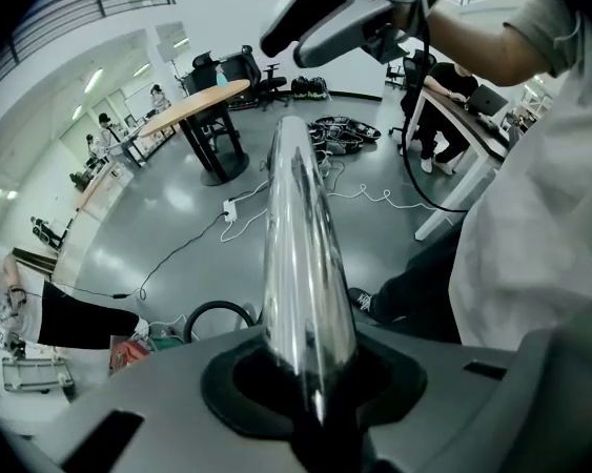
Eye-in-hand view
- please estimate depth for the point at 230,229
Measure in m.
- It's 1.176 m away.
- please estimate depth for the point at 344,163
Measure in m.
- It's 1.420 m away.
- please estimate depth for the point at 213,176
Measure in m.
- It's 1.540 m away.
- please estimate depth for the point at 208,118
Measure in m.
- It's 1.537 m away.
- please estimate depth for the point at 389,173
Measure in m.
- It's 1.305 m away.
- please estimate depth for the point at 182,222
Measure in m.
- It's 1.296 m away.
